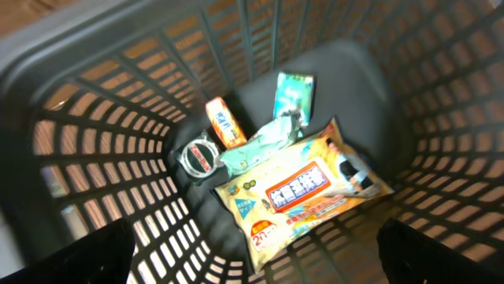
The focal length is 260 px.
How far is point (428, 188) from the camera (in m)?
0.302
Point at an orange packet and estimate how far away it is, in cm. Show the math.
Location: (230, 132)
Edge pixels: (210, 100), (238, 145)
Span in the image = sqrt((238 - 210)**2 + (145 - 100)**2) = 53 px
True span ~ 7.2 cm
Distance from the camera = focal length * true span / span in the image = 260 * 7.2 / 53 = 35.3 cm
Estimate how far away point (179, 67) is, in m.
0.256
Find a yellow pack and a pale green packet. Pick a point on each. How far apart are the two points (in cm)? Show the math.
Yellow pack: at (313, 181), depth ~ 34.7 cm
Pale green packet: at (276, 136), depth ~ 34.8 cm
Gap in the image plane ~ 8.0 cm
Depth gap = 34.8 - 34.7 = 0.1 cm
Total distance = sqrt(gap in the image plane**2 + depth gap**2) = sqrt(8.0**2 + 0.1**2) = 8.0 cm
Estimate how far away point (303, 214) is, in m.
0.332
